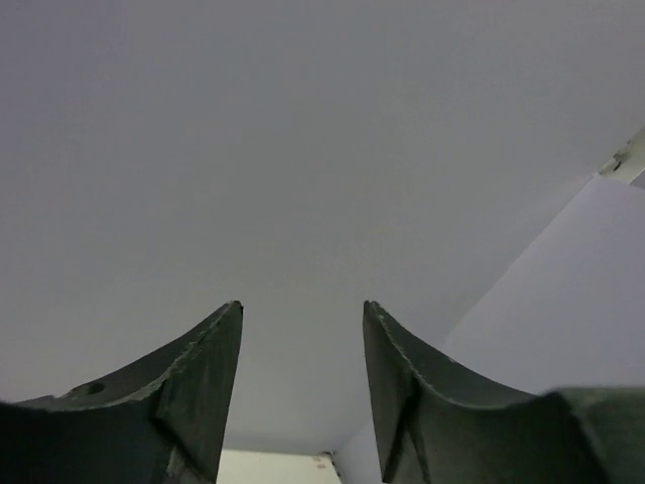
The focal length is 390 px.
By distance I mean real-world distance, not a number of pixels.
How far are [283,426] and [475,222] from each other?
574 mm

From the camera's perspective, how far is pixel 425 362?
0.292ft

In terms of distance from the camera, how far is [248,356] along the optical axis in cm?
67.4

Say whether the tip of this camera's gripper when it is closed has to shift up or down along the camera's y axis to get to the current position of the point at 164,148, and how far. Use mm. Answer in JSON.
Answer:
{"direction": "up", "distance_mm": 135}

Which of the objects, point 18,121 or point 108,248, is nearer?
point 18,121

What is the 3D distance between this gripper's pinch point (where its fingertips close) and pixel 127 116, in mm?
374

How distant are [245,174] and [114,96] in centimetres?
16.8

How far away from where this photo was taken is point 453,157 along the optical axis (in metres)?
0.65

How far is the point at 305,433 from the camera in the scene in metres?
0.88

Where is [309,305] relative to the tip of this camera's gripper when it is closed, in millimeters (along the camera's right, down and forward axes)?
(-24, 79, 529)

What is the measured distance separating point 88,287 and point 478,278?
2.426 ft

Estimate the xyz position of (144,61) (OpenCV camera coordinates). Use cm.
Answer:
(-18.8, -18.8, 39.7)

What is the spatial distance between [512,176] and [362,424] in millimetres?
670

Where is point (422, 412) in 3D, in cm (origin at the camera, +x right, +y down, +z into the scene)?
(1.7, 3.1, 7.2)

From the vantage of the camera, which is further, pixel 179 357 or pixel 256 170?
pixel 256 170

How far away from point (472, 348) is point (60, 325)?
30.98 inches

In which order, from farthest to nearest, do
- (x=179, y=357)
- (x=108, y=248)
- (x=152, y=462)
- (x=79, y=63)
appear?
(x=108, y=248), (x=79, y=63), (x=179, y=357), (x=152, y=462)

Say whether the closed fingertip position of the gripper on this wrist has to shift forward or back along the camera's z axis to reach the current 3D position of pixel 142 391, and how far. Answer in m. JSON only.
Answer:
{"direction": "back", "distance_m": 0.076}

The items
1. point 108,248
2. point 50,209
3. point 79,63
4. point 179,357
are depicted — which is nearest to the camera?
point 179,357

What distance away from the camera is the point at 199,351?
9.9cm

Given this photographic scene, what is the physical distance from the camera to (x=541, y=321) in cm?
81.5

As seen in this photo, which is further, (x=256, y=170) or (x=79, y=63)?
(x=256, y=170)

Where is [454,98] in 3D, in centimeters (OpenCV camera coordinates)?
(18.9, -22.1, 59.0)

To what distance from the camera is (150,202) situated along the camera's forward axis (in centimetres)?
47.1

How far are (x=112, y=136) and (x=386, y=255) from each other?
1.501ft

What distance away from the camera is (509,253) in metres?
0.88

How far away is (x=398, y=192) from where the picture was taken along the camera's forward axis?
63.7 cm
